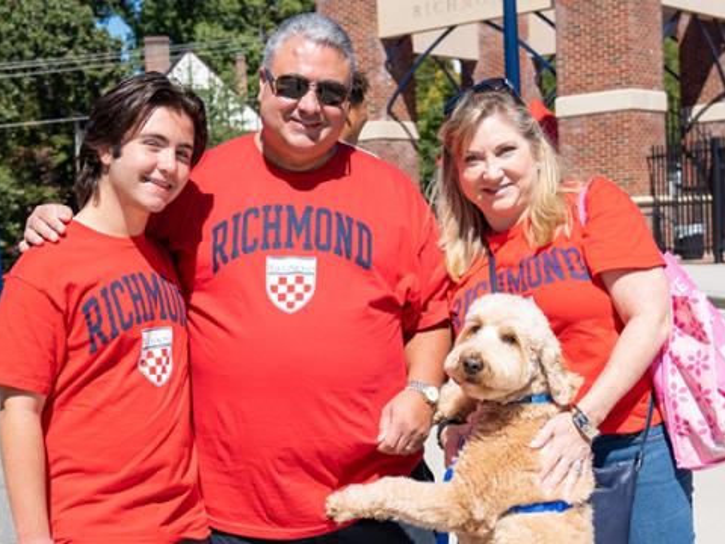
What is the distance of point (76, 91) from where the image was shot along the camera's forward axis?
38.5 m

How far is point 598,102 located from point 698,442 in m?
18.2

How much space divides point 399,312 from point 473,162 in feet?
1.80

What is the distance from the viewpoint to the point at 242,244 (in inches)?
106

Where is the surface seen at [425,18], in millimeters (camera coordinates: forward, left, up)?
(22207, -1568, 6336)

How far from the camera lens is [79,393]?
241 centimetres

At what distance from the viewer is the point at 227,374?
2646mm

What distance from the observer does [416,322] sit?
2914mm

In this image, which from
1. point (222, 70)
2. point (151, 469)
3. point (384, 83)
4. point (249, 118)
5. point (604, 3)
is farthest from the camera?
point (222, 70)

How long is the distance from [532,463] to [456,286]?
2.18 feet

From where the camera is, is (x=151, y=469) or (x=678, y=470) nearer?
(x=151, y=469)

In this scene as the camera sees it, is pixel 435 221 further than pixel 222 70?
No

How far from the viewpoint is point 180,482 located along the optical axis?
8.40 feet

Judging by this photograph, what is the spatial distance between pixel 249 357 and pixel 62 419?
0.56m

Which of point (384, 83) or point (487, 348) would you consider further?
point (384, 83)

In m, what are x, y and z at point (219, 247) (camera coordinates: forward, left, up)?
(2.69, 0.44, 0.08)

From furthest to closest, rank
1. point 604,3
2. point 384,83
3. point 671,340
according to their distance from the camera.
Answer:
point 384,83
point 604,3
point 671,340

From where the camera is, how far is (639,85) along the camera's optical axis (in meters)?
20.0

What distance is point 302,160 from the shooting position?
9.16 ft

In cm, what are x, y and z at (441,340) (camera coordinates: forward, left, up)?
(292, -26, -23)

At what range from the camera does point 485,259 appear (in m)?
3.00

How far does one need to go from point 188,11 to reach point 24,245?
5435 cm

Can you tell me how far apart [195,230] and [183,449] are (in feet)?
2.19
